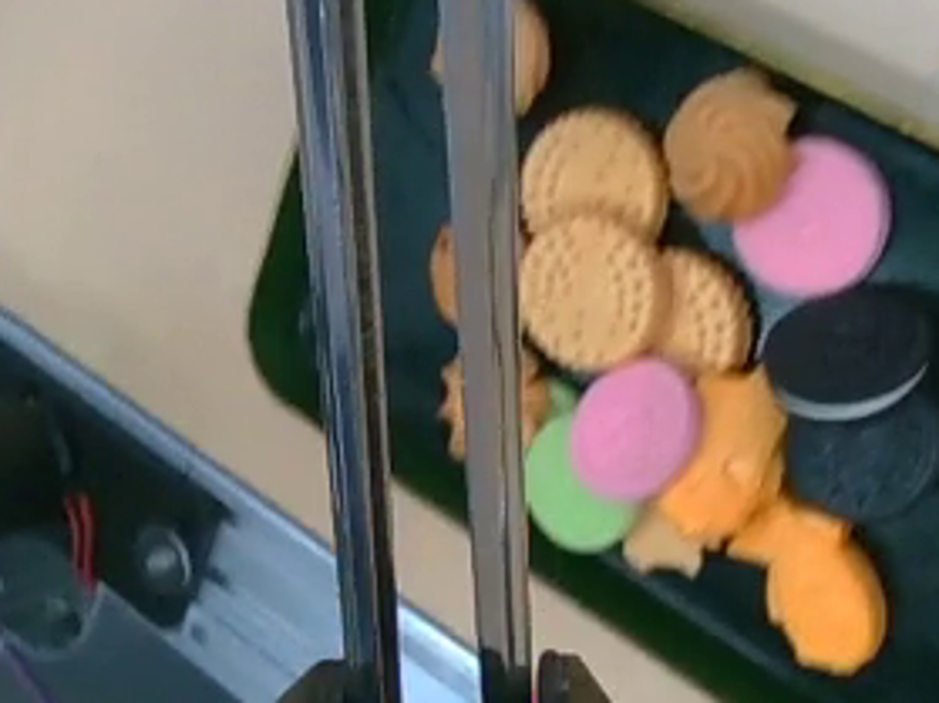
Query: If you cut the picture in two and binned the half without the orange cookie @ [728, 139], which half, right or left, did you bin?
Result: Left.
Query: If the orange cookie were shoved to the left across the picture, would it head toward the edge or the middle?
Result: The middle.
